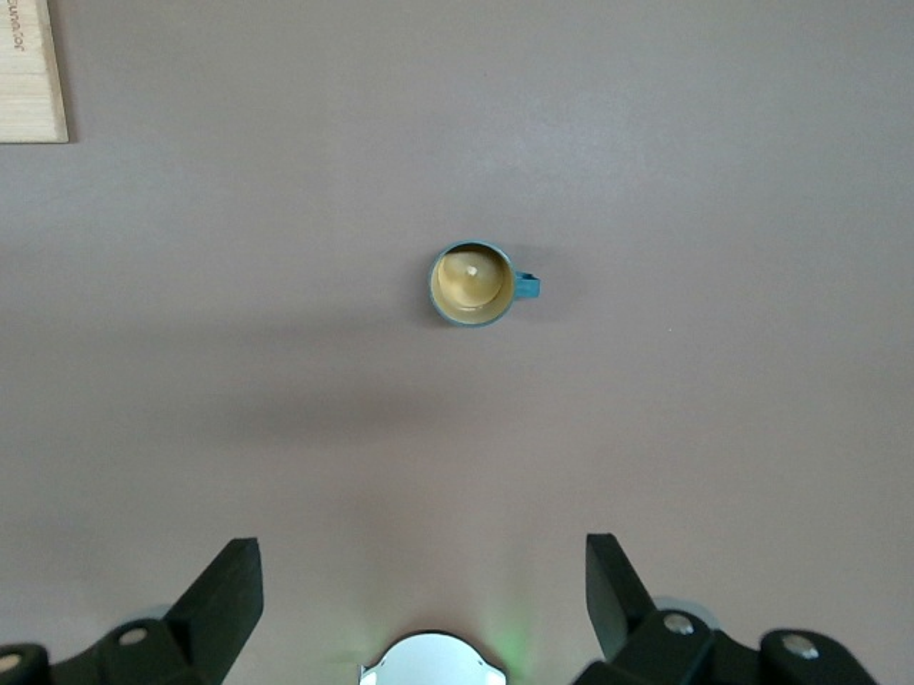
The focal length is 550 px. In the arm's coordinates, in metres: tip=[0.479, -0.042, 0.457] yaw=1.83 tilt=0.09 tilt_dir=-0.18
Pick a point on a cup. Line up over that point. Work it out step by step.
Cup: pixel (473, 283)
Spot straight below the gripper: (462, 320)
Error right in the image ~ 0.011 m
Error up in the image ~ 0.037 m
Image right, in the arm's axes = (cos(yaw), sin(yaw)) = (cos(1.83), sin(1.83)) = (-0.256, 0.967)
Image up, in the arm's axes = (-sin(yaw), cos(yaw)) = (-0.967, -0.256)
Move = error right * image right + error up * image up = 0.011 * (-0.256, 0.967) + 0.037 * (-0.967, -0.256) = (-0.039, 0.001) m
Goal = tip + move = (0.479, -0.042) + (-0.039, 0.001) = (0.440, -0.041) m
Length of the move = sqrt((-0.039)**2 + 0.001**2) = 0.039 m
Lined up before the move (within 0.02 m)? 0.039 >= 0.02, so no
